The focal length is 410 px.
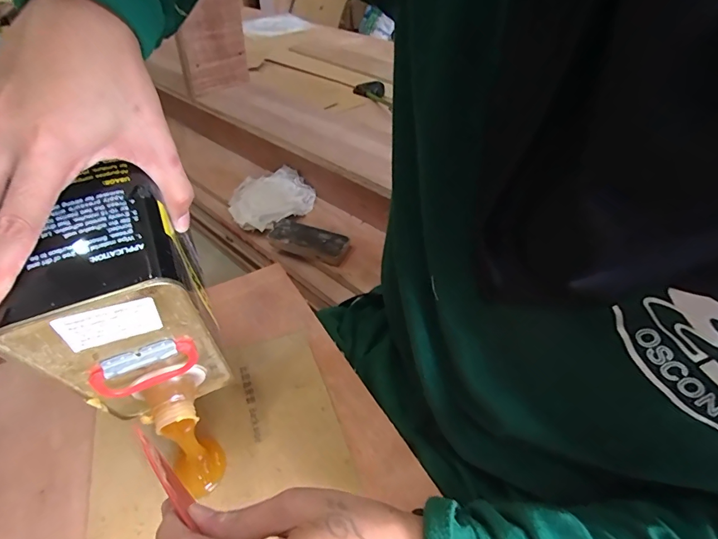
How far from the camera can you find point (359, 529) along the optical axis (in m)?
0.202

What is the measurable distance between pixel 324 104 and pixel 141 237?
4.246ft

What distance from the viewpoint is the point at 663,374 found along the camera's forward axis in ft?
0.688

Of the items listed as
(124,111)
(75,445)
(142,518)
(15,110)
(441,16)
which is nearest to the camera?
(15,110)

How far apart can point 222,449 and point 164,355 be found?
137 mm

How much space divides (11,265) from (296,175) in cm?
71.8

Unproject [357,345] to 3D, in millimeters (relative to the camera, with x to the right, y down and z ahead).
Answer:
(-4, 81, 438)

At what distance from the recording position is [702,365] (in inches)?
7.88

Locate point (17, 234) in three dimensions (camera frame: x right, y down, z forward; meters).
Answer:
(-0.154, -0.016, 0.168)

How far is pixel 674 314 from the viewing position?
19.7 cm

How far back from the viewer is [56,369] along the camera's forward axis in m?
0.205

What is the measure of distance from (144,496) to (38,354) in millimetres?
179

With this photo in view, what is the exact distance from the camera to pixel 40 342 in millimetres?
182

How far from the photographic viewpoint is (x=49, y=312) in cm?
16.6

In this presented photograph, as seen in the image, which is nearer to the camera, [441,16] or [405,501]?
[441,16]

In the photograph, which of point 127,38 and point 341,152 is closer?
point 127,38

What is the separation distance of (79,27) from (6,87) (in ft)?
0.152

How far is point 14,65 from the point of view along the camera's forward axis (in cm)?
17.7

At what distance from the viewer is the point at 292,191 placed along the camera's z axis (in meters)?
0.842

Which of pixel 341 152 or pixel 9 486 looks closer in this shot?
pixel 9 486

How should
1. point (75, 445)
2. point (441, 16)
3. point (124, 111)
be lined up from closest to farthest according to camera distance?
1. point (124, 111)
2. point (441, 16)
3. point (75, 445)

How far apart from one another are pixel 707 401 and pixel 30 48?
13.88 inches

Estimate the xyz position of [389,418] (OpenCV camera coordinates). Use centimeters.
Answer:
(2.5, 13.3, 37.2)
